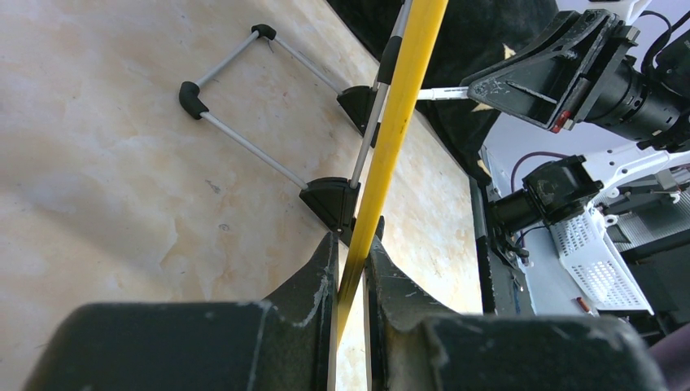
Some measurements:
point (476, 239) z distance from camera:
20.2 inches.
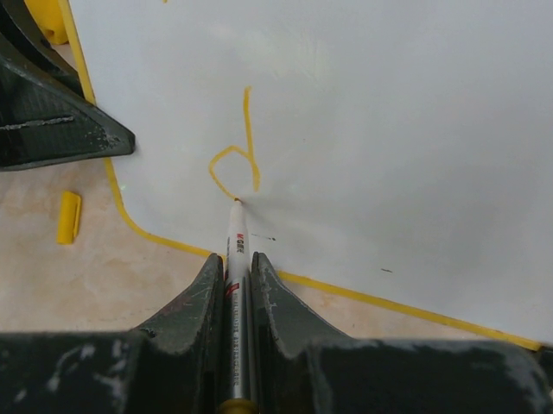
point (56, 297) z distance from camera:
10.7 inches.
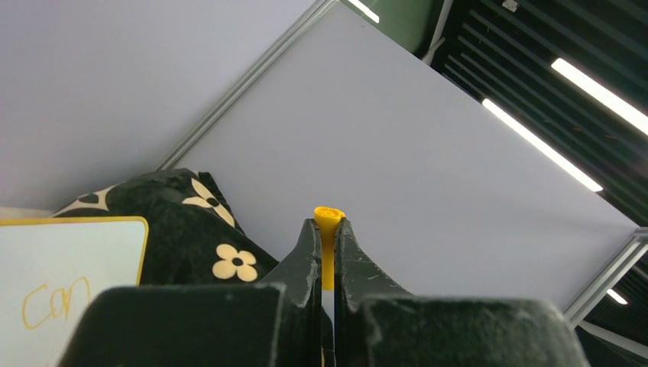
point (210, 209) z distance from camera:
31.7 inches.
